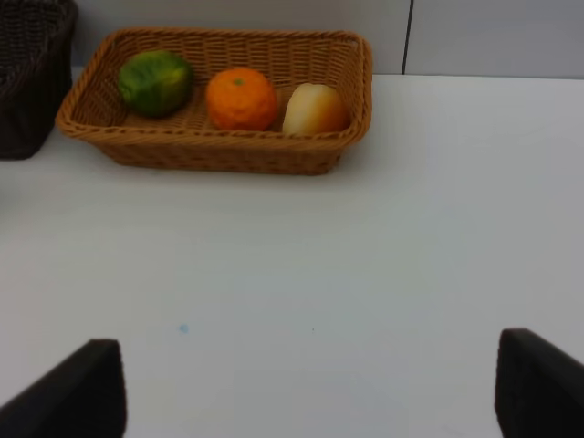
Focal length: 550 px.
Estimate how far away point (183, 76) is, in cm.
58.6
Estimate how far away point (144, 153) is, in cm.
53.8
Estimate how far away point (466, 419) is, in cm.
37.6
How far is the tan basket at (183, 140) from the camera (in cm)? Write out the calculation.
Real size ≈ 29.5 cm
Opposite edges: (66, 97), (371, 103)
Size in the image = √((371 - 66)² + (103 - 97)²) = 305 px
Distance from the camera = focal length · real size / size in the image = 550 · 29.5 / 305 = 53.2 cm
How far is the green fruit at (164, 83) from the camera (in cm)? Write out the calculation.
Real size ≈ 7.7 cm
Opposite edges: (118, 83), (192, 83)
Size in the image = 192 - 118 = 74 px
Distance from the camera = focal length · real size / size in the image = 550 · 7.7 / 74 = 57.2 cm
